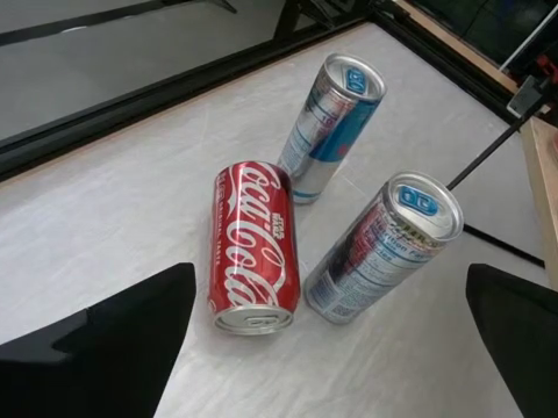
- the red Coca-Cola can at (256, 283) depth along approach from the jaw tips (cm): 10.9
- TCP correction for the red Coca-Cola can at (256, 283) (cm; use signs: + is right and up): -3.4, -6.7
